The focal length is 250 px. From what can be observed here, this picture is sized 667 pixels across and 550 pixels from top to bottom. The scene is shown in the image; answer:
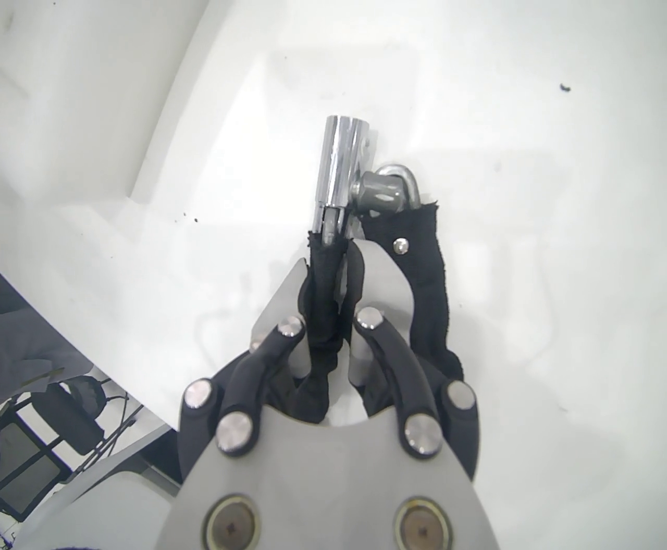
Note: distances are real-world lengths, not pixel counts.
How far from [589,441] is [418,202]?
0.552ft

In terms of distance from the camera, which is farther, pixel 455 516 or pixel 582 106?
pixel 582 106

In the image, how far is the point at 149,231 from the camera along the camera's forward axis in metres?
0.15

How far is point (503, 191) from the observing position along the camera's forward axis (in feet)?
0.34

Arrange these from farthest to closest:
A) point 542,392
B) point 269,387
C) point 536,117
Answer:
point 542,392, point 536,117, point 269,387

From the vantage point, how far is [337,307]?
0.11 metres

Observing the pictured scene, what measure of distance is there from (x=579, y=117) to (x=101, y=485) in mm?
609

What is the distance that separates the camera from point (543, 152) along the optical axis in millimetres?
95

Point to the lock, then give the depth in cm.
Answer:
[342,157], 9.6 cm

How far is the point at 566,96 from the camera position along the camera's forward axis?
0.289 feet

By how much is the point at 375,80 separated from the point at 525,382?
16.3cm

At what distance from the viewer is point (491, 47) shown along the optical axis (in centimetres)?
8.9

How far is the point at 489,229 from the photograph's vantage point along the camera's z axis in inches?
4.28

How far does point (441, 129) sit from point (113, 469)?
60.9 centimetres

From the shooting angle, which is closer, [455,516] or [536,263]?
[455,516]

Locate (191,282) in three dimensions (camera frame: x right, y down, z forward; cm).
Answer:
(-8.9, 1.1, 15.7)

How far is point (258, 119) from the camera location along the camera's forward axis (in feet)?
0.39

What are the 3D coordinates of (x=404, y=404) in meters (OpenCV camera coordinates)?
(0.018, 0.035, 0.062)
